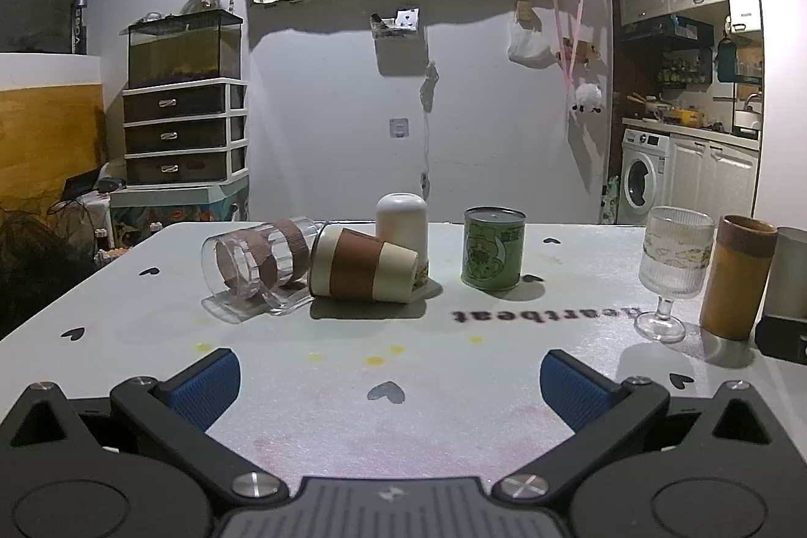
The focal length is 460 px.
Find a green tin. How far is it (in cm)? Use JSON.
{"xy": [493, 249], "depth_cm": 49.8}
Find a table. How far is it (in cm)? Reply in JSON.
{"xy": [452, 412], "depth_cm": 30.9}
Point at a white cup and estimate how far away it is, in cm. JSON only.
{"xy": [402, 223], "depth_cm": 50.6}
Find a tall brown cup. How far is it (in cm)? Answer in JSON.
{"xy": [736, 284], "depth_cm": 35.7}
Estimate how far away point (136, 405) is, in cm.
8.1
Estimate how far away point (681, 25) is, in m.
2.269
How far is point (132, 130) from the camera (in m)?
1.098
